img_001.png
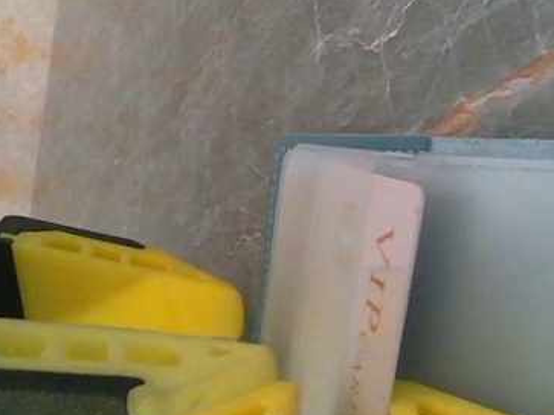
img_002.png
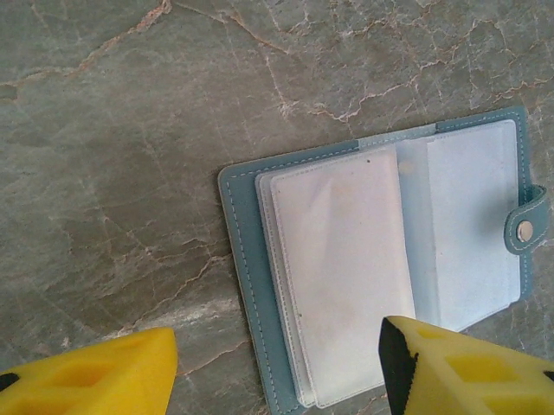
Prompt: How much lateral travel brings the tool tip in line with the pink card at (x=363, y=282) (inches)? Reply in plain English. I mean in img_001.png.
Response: Estimate: 0.1 inches right.

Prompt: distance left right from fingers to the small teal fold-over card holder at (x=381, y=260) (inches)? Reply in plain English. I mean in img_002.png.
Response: I'd say 1.7 inches right.

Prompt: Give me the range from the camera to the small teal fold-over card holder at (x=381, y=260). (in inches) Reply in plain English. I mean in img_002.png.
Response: Somewhere near 5.4 inches.

